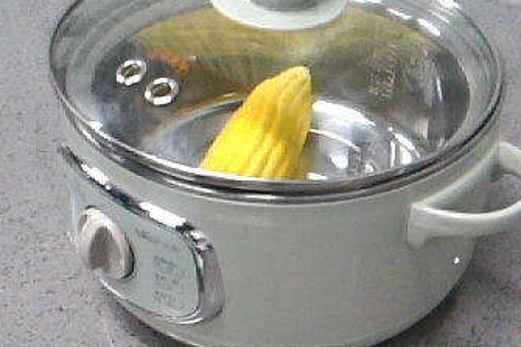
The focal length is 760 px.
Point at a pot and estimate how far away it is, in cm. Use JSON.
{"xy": [314, 268], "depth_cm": 36.1}
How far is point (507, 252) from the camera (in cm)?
50.4
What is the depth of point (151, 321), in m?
0.416
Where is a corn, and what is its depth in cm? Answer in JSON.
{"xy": [262, 137], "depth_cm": 43.7}
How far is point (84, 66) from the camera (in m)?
0.422
